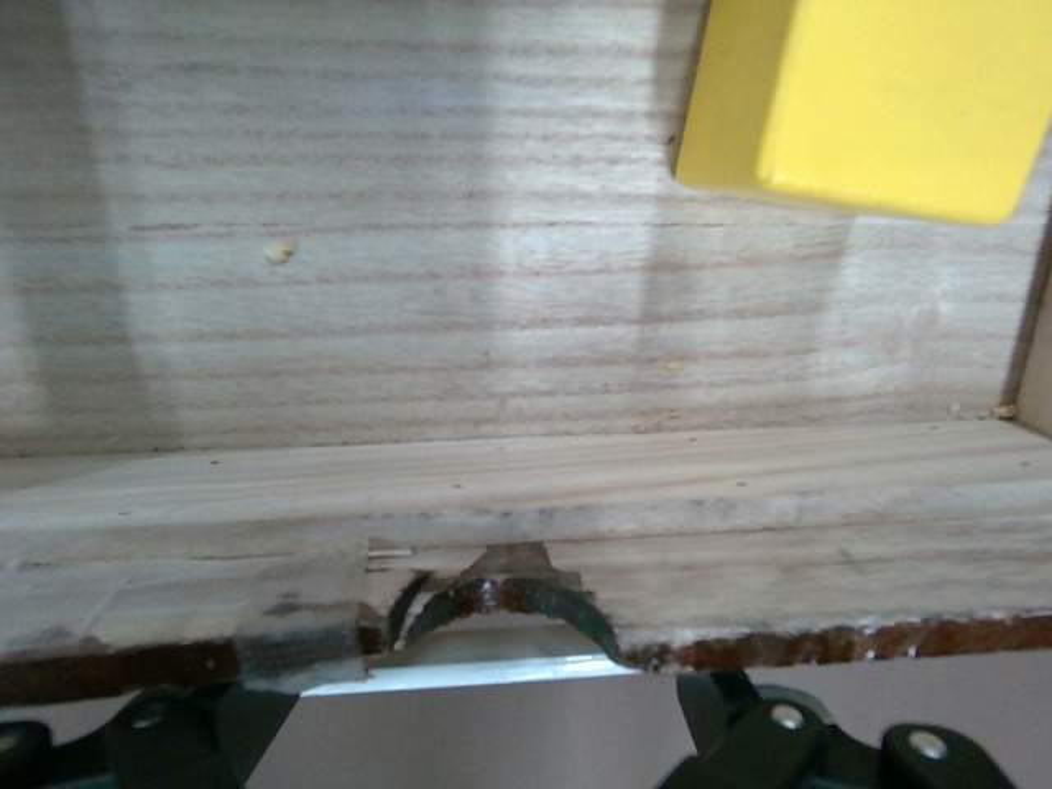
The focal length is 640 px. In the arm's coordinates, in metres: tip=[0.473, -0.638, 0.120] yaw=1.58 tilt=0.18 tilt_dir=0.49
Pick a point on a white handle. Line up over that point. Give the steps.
White handle: at (475, 668)
Going straight down, the gripper lands at: (489, 591)
Offset right in the image ≈ -0.003 m
Offset up in the image ≈ 0.016 m, ignoring height (the point only appears below the landing spot because of the viewpoint)
Image right, in the arm's axes = (cos(yaw), sin(yaw)) = (cos(1.58), sin(1.58)) = (-0.009, 1.000)
Image up, in the arm's axes = (-sin(yaw), cos(yaw)) = (-1.000, -0.009)
Move = offset right × image right + offset up × image up = -0.003 × (-0.009, 1.000) + 0.016 × (-1.000, -0.009) = (-0.016, -0.003) m
Goal = tip + move = (0.473, -0.638) + (-0.016, -0.003) = (0.457, -0.641) m
Distance to move = √((-0.016)² + (-0.003)²) = 0.016 m
Lined up to begin with (within 0.02 m)? 0.016 < 0.02, so yes
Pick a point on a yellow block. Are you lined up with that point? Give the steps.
Yellow block: at (872, 101)
Going straight down, the gripper lands at: (489, 591)
Offset right in the image ≈ 0.070 m
Offset up in the image ≈ 0.122 m
Image right, in the arm's axes = (cos(yaw), sin(yaw)) = (cos(1.58), sin(1.58)) = (-0.009, 1.000)
Image up, in the arm's axes = (-sin(yaw), cos(yaw)) = (-1.000, -0.009)
Move = offset right × image right + offset up × image up = 0.070 × (-0.009, 1.000) + 0.122 × (-1.000, -0.009) = (-0.123, 0.069) m
Goal = tip + move = (0.473, -0.638) + (-0.123, 0.069) = (0.350, -0.569) m
Distance to move = √((-0.123)² + 0.069²) = 0.141 m
Lined up (within 0.02 m)? 0.141 ≥ 0.02, so no
